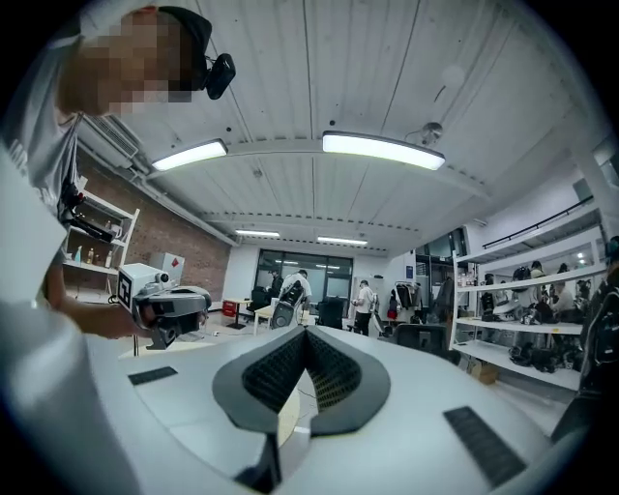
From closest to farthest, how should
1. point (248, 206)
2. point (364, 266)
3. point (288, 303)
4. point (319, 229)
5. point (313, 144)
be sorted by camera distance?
point (313, 144) → point (288, 303) → point (248, 206) → point (319, 229) → point (364, 266)

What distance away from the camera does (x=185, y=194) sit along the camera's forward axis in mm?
2779

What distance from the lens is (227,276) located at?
204.68 inches

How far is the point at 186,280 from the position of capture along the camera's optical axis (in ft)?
11.092

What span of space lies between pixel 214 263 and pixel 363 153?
515.7 cm

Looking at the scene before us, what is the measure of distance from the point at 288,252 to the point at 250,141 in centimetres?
419.6

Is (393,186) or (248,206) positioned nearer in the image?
(393,186)

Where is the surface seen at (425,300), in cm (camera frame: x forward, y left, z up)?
(433.7, -441.8, -173.6)

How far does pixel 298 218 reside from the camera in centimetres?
354.3

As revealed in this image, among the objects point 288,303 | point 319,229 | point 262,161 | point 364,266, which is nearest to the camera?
point 262,161

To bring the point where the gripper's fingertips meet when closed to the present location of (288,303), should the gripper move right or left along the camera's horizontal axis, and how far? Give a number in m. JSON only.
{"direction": "left", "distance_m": 0.237}

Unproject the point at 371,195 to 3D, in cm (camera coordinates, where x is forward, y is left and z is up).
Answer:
(236.6, -120.0, 100.6)

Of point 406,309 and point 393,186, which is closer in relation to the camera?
point 393,186

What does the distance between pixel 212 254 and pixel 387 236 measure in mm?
5484

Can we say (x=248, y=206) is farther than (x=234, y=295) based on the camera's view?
No

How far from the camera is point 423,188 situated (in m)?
1.863

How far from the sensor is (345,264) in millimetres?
5305

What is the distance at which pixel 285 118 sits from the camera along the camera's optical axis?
123.4 centimetres

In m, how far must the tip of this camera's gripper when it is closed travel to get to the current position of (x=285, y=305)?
2.314

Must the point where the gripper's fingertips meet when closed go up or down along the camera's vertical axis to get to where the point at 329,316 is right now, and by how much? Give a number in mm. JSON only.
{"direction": "down", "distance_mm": 1279}

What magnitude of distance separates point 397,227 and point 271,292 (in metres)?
4.084

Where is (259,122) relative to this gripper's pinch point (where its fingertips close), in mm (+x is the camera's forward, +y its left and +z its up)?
(1173, 484, 1503)

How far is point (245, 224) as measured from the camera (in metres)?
4.327

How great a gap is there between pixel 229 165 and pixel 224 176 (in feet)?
1.051

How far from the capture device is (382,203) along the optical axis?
2513mm

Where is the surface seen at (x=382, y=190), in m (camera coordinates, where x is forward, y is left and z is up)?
(2.178, -1.311, 1.031)

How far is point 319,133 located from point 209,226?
381.0 centimetres
